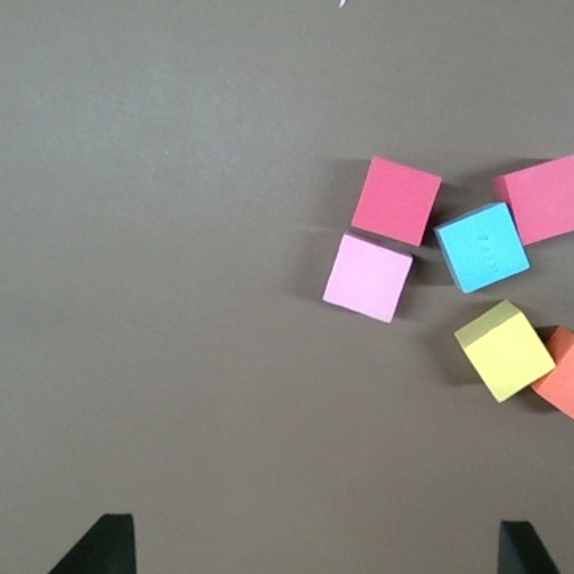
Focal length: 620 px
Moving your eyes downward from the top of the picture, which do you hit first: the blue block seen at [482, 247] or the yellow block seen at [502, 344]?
the blue block
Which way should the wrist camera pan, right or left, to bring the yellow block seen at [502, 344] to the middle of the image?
right
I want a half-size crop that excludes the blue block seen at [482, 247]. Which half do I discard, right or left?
right
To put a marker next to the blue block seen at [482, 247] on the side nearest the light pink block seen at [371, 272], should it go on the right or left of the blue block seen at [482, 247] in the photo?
left
